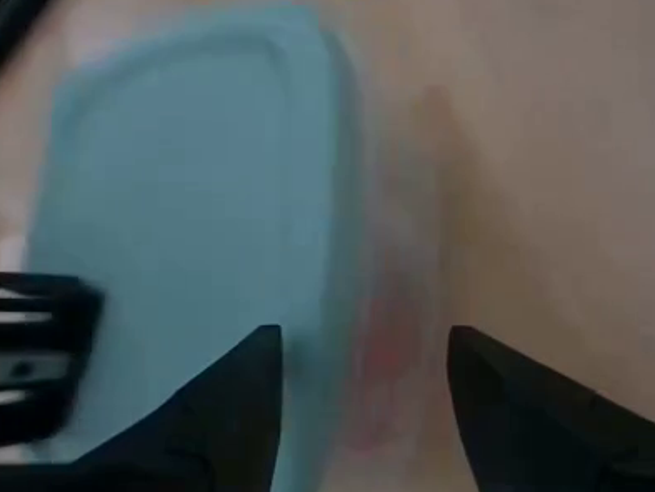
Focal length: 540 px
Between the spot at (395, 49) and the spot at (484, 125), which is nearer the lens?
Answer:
The nearer one is the spot at (484, 125).
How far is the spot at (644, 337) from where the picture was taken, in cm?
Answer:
About 14.4 cm.
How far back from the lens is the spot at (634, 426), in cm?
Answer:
Somewhere near 6.5 cm.
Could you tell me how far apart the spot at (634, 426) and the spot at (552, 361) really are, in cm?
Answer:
Around 9.6 cm.
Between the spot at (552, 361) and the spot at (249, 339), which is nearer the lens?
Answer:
It looks like the spot at (249, 339) is nearer.
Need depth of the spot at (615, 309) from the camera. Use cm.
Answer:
Looks like 14.9 cm.
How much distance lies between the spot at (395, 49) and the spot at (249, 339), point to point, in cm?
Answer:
It comes to 15.7 cm.
